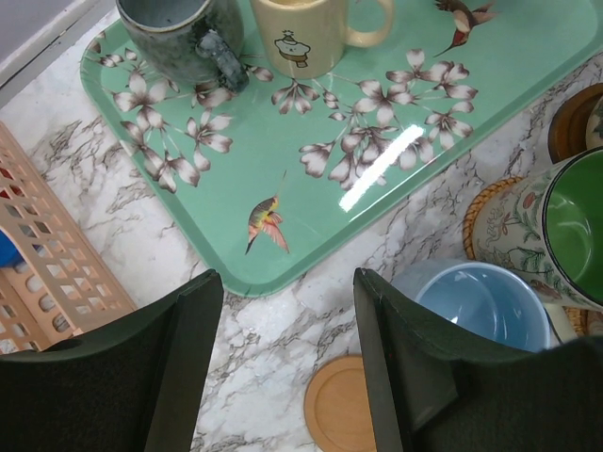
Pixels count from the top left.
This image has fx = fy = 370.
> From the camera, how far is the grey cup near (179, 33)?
0.277 m.
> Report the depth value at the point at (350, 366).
It's roughly 0.318 m from the lens.
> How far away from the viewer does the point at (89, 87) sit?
About 0.357 m.
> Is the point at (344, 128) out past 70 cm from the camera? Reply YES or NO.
NO
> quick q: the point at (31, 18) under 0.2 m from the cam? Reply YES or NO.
NO
